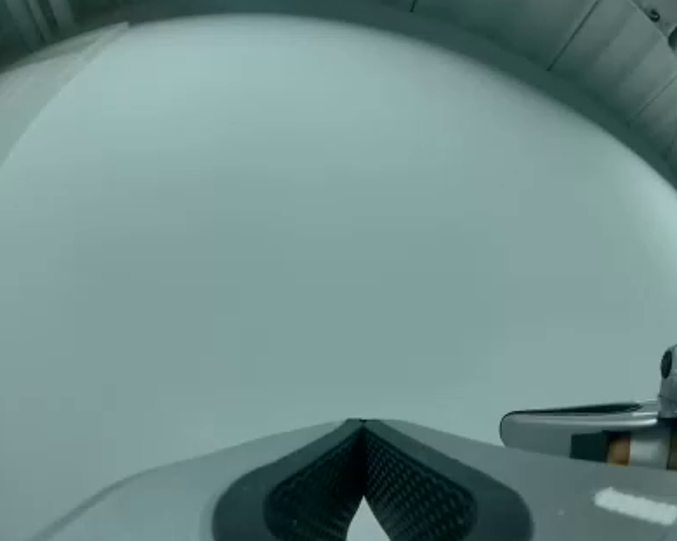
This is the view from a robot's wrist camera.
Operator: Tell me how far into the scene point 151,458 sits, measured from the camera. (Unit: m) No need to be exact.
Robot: 0.19 metres
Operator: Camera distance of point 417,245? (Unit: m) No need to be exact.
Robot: 0.31 metres
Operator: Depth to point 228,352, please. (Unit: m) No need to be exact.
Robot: 0.24 metres
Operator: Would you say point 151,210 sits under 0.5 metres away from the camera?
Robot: yep
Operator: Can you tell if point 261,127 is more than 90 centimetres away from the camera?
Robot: nope
